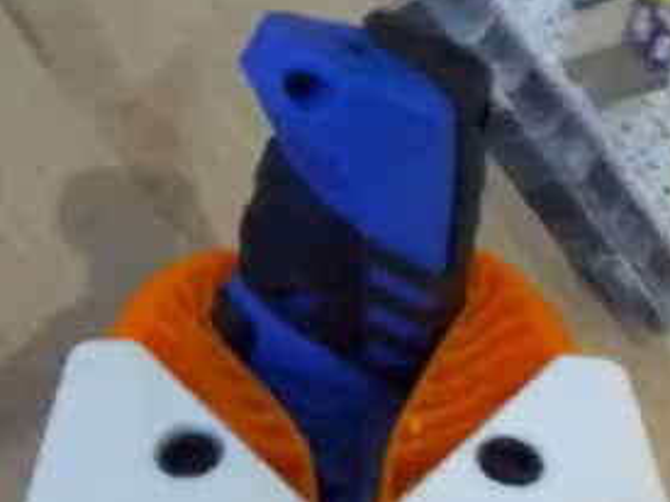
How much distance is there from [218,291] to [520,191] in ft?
0.75

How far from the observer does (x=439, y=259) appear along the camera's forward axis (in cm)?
16.5

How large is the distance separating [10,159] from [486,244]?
0.623 ft

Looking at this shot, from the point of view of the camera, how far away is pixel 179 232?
0.909 ft

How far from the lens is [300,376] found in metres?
0.17

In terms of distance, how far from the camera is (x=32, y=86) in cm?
25.4

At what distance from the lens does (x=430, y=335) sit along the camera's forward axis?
6.70 inches

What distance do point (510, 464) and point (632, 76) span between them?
0.24 metres

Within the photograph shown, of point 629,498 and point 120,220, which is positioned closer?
point 629,498

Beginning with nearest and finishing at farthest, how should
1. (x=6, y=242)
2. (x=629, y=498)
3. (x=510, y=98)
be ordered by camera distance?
(x=629, y=498) < (x=6, y=242) < (x=510, y=98)

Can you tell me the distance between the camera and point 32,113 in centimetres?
25.3

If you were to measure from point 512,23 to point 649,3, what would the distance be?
0.182 ft

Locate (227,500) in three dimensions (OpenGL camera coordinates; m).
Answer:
(-0.016, -0.036, -0.130)

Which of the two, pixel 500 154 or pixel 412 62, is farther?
pixel 500 154

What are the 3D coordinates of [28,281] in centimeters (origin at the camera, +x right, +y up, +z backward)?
(-8.5, -0.8, -24.6)

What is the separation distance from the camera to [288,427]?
0.15m

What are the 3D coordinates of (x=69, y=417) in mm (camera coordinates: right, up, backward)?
(-43, -27, -145)

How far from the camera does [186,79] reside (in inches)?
11.26

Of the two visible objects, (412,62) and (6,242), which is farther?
(6,242)

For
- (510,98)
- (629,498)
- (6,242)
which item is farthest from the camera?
(510,98)

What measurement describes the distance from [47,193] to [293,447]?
5.48 inches

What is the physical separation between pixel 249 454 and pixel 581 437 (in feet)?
0.17

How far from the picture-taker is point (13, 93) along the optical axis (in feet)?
0.82
